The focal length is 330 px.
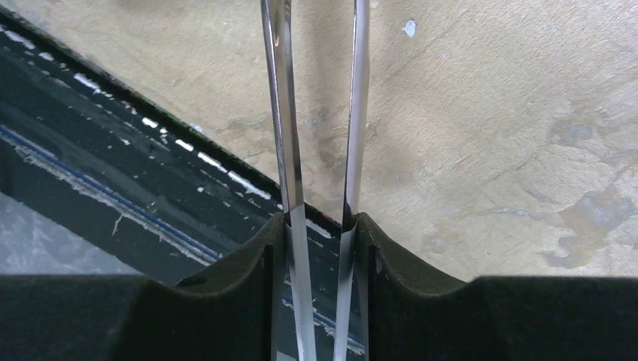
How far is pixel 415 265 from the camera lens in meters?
0.086

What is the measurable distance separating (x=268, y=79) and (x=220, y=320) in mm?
106

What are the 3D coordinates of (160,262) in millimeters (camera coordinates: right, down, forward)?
(-107, 50, 211)

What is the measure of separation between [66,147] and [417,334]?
0.695ft

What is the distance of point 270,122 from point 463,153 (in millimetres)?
92

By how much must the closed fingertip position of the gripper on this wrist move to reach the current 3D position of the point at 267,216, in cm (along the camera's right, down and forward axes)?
(-3.1, 0.2, 3.3)

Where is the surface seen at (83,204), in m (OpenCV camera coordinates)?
(-0.148, 0.012, 0.197)

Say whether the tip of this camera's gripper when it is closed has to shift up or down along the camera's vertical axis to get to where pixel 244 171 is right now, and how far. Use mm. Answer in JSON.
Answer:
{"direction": "up", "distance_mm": 23}

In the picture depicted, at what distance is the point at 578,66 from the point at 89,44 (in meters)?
0.214

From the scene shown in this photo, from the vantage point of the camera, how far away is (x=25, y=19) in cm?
15.4

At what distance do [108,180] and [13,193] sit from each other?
0.074 m

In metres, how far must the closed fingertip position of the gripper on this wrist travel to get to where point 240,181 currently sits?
0.054

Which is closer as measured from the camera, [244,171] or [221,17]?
[221,17]

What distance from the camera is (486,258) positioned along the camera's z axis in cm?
17.3

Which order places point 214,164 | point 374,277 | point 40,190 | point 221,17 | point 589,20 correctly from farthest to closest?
point 40,190 > point 214,164 > point 221,17 > point 589,20 > point 374,277

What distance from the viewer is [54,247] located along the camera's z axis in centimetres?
22.3

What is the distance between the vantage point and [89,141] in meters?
0.178

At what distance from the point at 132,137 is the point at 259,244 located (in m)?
0.117

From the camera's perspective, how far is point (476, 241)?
169mm

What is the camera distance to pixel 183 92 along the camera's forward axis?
0.518ft

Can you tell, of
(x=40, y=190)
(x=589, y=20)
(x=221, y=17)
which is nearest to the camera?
(x=589, y=20)

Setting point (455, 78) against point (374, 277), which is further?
point (455, 78)

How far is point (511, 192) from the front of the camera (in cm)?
15.2

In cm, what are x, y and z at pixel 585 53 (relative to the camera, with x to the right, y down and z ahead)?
(9.8, -4.9, 12.0)

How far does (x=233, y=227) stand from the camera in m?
0.190

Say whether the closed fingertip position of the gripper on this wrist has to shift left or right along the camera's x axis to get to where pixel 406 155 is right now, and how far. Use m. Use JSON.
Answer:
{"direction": "right", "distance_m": 0.040}

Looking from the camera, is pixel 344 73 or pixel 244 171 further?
pixel 244 171
